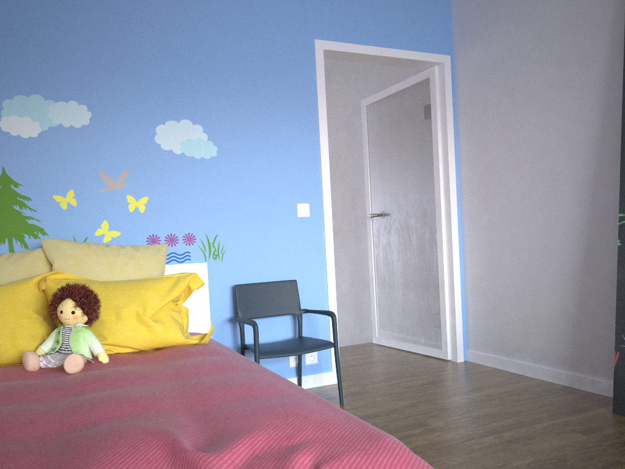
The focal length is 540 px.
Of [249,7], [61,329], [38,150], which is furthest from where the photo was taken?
[249,7]

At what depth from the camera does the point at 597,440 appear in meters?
2.20

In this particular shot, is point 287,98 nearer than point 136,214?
No

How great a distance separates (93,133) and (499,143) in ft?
7.88

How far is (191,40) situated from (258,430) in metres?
2.48

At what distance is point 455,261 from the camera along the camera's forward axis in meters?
3.76

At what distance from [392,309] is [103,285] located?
2.64 m

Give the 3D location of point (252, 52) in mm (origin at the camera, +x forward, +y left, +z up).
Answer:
(3220, 347, 1060)

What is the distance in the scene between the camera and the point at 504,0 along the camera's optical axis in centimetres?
339

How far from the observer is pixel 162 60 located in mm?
3002

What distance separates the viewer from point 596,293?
9.35 feet

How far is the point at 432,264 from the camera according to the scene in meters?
3.93

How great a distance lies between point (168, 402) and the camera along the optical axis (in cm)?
146

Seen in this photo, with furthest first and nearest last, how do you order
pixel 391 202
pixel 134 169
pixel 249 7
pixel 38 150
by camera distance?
pixel 391 202
pixel 249 7
pixel 134 169
pixel 38 150

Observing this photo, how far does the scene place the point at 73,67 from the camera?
281 centimetres

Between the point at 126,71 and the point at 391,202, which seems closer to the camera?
the point at 126,71

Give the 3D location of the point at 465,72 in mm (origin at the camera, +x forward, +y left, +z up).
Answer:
(3730, -1036, 1094)

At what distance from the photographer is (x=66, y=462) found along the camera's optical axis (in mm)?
1059

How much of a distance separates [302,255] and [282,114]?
2.79ft

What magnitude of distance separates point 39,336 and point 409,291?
9.04 ft

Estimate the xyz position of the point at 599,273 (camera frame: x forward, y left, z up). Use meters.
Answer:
(2.83, -1.50, -0.20)

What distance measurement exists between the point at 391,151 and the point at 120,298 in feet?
8.89

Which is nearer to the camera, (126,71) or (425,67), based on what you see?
(126,71)
